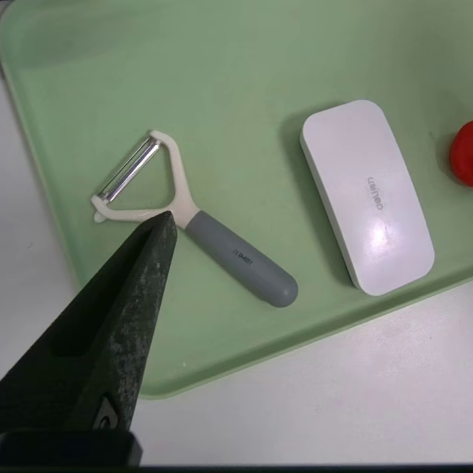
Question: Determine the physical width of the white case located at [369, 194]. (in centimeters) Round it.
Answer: Probably around 6 cm.

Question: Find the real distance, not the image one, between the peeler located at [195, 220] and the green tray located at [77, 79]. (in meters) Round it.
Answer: Roughly 0.12 m in a straight line.

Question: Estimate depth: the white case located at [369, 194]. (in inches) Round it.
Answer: Somewhere near 11 in.

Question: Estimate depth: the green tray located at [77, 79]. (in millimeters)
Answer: The camera is 274 mm from the green tray located at [77, 79].

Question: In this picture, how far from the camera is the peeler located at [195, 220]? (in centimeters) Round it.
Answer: I'd say 27 cm.

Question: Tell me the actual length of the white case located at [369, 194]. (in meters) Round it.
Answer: close to 0.13 m

